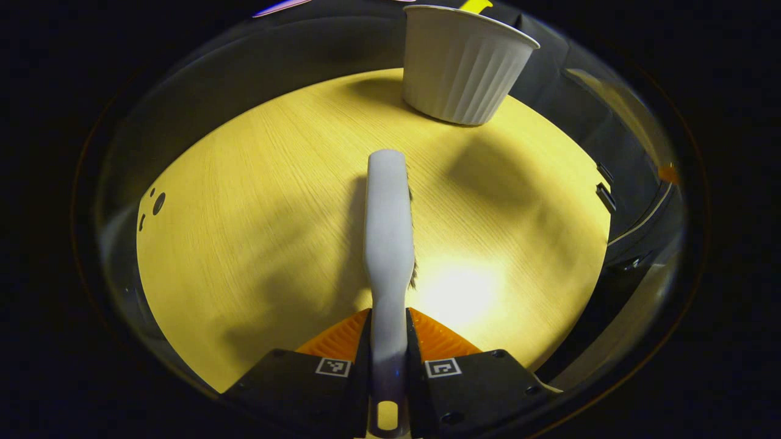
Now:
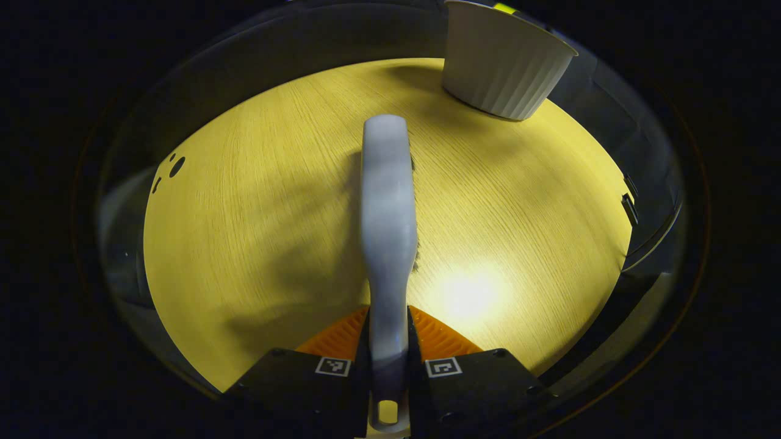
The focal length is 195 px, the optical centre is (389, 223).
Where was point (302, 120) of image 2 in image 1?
[273, 146]
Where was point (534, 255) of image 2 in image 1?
[510, 253]
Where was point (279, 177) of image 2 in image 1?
[259, 207]
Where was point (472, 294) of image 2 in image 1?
[457, 296]
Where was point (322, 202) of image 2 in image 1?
[305, 229]
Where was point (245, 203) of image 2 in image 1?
[231, 235]
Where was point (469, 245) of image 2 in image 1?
[447, 253]
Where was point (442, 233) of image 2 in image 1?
[420, 246]
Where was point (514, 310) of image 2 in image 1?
[499, 306]
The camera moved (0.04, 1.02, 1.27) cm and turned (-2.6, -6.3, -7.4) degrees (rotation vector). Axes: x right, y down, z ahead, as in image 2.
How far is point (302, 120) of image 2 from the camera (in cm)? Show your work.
Match in image 1: (273, 146)
Lens distortion: too large to triangulate
Depth ≈ 20.3 cm
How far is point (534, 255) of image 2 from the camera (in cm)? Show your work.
Match in image 1: (510, 253)
Lens distortion: too large to triangulate
Depth ≈ 14.7 cm
